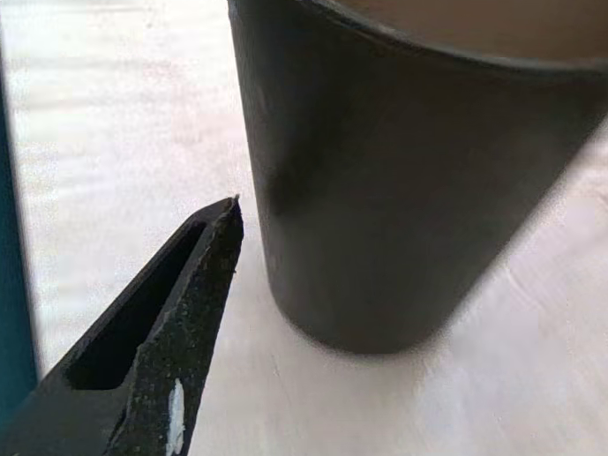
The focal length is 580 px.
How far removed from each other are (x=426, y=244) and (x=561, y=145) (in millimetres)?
33

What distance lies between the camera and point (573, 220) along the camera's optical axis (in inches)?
8.00

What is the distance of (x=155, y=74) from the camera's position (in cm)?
23.3

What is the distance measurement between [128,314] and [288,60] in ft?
0.146

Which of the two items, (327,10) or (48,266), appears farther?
(48,266)

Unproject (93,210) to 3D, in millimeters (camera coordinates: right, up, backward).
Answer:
(-65, 5, -193)

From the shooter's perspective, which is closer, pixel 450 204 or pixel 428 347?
pixel 450 204

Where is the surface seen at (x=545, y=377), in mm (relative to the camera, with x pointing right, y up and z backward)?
(74, -46, -167)

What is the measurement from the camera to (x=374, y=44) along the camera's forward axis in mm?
70

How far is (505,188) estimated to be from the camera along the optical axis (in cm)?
9.0

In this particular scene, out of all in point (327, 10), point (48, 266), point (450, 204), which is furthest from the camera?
point (48, 266)

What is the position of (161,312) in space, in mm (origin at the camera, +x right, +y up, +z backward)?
(-21, -13, -89)

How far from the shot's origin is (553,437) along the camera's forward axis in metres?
0.156

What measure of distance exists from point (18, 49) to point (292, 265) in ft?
0.515

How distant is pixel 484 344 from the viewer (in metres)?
0.172

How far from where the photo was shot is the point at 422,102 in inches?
2.92

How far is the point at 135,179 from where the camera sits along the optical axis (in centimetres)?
20.2

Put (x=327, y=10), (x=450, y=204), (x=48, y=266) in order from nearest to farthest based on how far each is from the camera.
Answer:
1. (x=327, y=10)
2. (x=450, y=204)
3. (x=48, y=266)

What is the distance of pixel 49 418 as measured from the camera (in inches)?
2.88

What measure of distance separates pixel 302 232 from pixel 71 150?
11.7cm

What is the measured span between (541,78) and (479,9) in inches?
2.38

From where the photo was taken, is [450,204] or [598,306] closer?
[450,204]
